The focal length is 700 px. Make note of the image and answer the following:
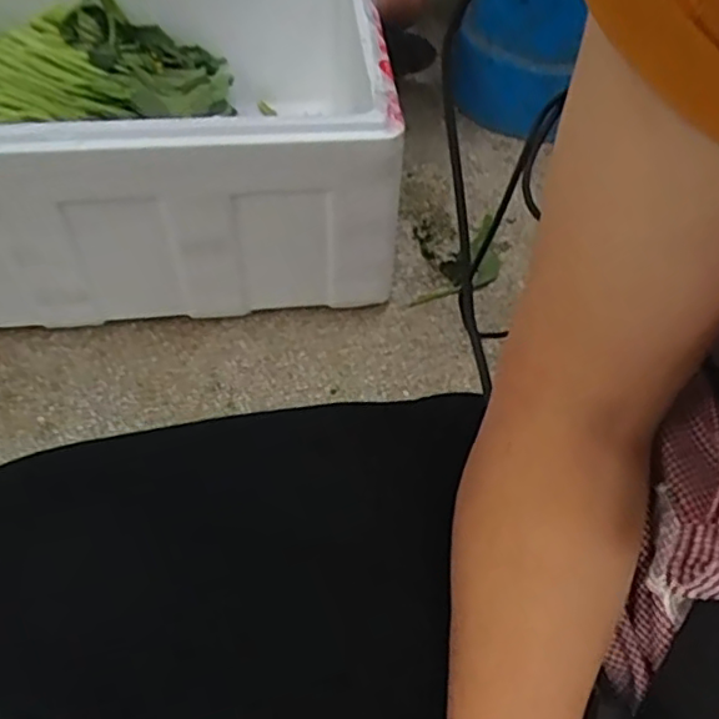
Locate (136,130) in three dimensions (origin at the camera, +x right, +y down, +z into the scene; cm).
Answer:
(-20.2, -20.5, 67.9)

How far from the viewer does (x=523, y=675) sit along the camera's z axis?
24.8 cm

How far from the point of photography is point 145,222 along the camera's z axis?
0.73 m

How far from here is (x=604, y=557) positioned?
0.852 feet

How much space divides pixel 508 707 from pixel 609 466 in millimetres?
99

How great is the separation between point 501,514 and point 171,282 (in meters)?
0.61

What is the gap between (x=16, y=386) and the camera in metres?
0.79

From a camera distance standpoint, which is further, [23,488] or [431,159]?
[431,159]

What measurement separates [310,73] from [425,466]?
2.661 feet

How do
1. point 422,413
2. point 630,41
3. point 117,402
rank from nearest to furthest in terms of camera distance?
point 630,41, point 422,413, point 117,402

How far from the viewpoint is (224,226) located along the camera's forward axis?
0.75m

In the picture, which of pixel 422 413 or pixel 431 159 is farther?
pixel 431 159

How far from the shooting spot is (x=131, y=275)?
2.545 feet

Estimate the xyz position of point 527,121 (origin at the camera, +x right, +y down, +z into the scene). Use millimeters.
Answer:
(252, -348, 1096)

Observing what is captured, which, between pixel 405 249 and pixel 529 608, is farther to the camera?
pixel 405 249

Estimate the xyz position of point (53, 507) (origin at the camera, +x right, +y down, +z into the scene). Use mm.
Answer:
(-126, 62, 289)

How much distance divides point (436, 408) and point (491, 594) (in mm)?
140

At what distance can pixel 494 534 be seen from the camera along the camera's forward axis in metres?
0.26

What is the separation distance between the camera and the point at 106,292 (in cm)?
79.1

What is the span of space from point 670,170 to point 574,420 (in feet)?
0.32

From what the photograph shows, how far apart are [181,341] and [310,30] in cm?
46.5

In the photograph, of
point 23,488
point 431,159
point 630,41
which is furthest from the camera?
point 431,159

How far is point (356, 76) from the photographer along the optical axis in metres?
1.07
